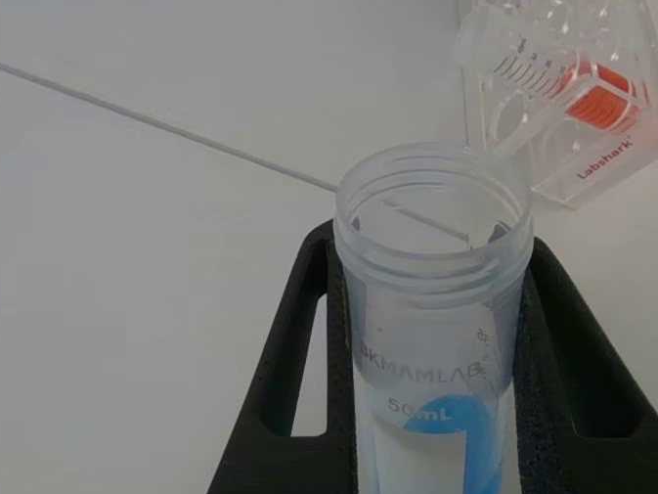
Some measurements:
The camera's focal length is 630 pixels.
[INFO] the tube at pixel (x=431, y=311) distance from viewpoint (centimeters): 10.3
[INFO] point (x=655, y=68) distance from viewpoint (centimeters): 35.3
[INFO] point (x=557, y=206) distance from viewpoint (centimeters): 41.3
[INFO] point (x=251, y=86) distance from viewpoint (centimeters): 44.3
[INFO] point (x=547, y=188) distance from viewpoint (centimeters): 37.2
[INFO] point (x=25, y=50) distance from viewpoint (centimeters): 37.7
